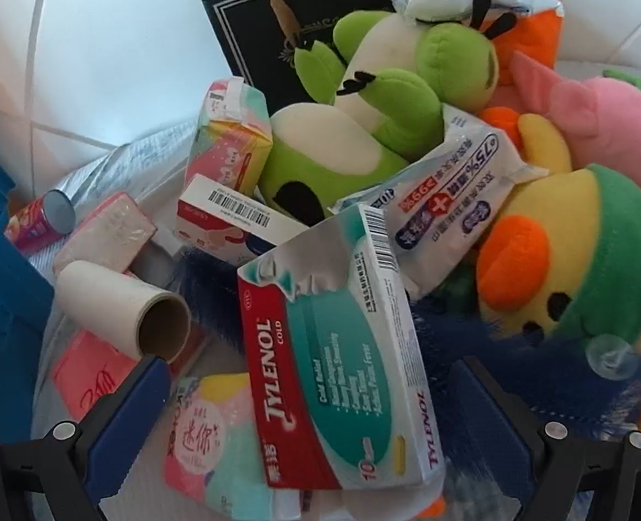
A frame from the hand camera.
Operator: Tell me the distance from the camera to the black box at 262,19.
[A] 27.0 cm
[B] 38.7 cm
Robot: A
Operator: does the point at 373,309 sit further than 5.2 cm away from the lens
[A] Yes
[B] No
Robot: A
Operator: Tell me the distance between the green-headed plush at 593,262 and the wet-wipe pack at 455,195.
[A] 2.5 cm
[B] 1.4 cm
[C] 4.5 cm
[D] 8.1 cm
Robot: D
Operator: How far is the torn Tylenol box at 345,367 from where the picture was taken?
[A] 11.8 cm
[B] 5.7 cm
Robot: A
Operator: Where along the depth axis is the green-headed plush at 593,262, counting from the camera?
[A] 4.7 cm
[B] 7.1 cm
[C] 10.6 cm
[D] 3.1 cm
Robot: C
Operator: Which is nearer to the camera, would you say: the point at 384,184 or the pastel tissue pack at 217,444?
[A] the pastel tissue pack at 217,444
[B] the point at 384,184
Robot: A
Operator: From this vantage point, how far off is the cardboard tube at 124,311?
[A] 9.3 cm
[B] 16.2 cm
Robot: B
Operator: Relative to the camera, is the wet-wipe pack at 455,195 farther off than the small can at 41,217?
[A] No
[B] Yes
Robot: A
